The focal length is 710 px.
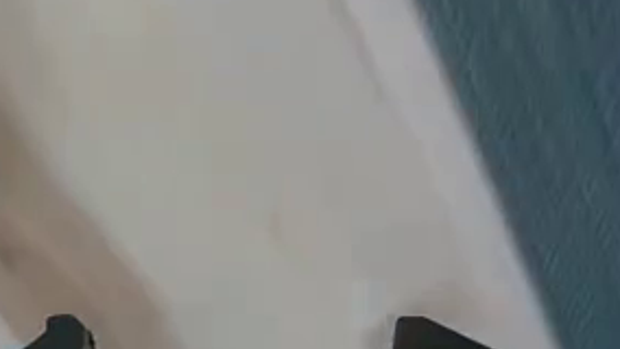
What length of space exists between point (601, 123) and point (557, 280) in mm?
56

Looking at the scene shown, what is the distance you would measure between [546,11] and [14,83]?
0.514ft

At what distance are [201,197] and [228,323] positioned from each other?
44 millimetres

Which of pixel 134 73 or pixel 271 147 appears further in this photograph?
pixel 271 147

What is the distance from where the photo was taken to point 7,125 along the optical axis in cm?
18.1

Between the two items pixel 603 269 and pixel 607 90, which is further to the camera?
pixel 603 269

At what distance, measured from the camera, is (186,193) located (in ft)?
0.674

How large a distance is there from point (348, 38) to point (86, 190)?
0.282ft

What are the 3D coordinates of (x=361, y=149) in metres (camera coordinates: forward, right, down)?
(0.222, 0.014, -0.007)

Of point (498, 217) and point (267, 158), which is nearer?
point (267, 158)

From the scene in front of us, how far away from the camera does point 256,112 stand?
206 millimetres

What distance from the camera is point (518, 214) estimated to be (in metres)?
0.250

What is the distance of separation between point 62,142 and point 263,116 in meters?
0.057

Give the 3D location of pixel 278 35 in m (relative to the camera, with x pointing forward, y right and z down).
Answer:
(0.202, -0.010, -0.038)

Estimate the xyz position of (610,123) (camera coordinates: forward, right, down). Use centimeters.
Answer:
(25.2, 9.5, -1.6)

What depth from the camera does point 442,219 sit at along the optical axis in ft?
0.788

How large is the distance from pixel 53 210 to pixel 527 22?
5.91 inches

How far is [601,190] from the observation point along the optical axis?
0.850ft

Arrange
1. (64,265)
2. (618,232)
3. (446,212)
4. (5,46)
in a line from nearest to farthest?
(5,46)
(64,265)
(446,212)
(618,232)

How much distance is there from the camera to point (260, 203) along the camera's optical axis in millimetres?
215

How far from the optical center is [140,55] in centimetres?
19.0

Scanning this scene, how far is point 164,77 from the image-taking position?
0.194 metres

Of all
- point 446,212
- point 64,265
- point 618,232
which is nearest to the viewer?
point 64,265
